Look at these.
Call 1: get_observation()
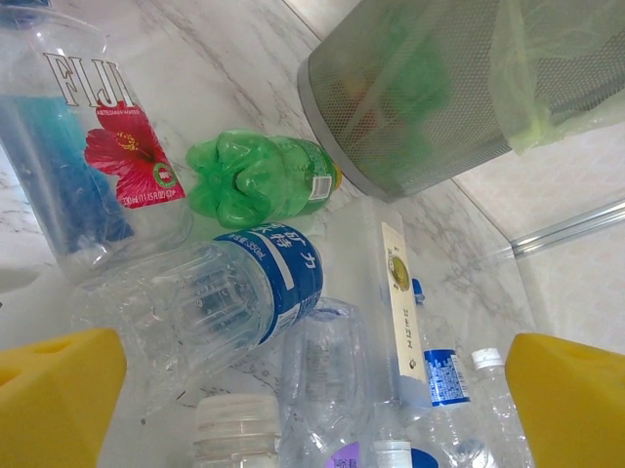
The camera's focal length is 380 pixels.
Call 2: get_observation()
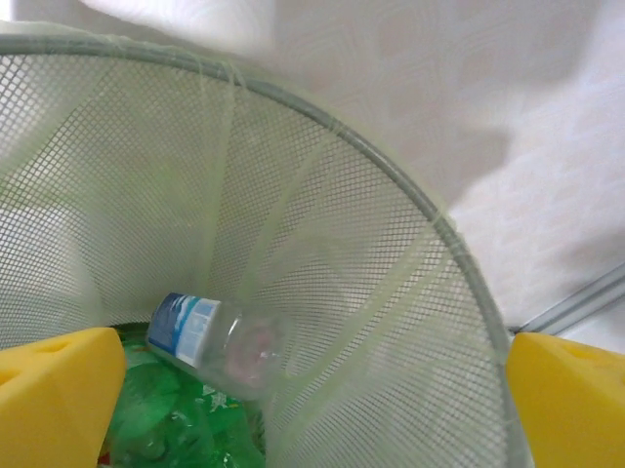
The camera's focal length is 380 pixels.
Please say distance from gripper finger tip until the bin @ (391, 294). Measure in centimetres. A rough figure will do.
roughly 12cm
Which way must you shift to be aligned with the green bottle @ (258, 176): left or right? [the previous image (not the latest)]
left
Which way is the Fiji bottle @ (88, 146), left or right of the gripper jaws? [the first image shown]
left
